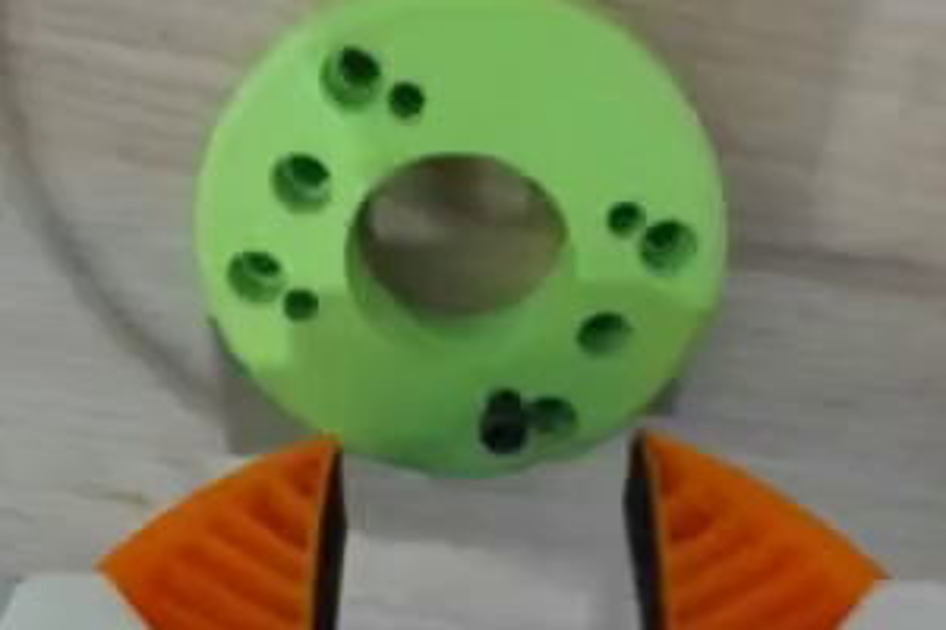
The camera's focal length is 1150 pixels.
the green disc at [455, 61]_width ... 8.7 cm
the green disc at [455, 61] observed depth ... 17.4 cm
